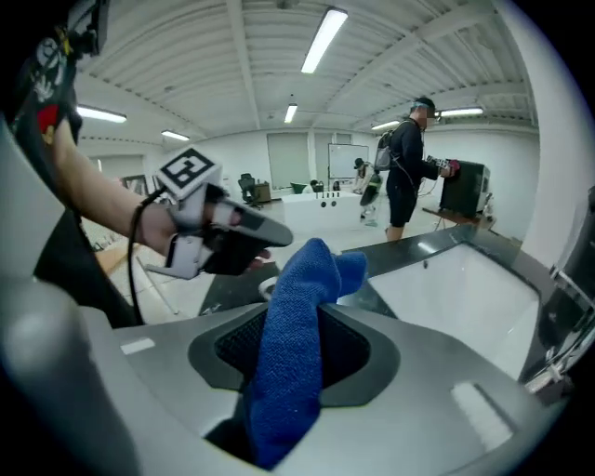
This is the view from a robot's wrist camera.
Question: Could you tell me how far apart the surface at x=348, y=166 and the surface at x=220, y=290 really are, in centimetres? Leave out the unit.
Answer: 413.6

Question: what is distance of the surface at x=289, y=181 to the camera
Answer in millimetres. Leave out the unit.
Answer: 5311

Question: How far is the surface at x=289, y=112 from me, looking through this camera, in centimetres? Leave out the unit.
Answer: 284.8

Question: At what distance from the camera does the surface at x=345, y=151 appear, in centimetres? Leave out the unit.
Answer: 331.5

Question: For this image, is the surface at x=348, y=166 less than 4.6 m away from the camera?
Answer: yes

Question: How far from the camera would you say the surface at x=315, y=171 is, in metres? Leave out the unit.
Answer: 5.237

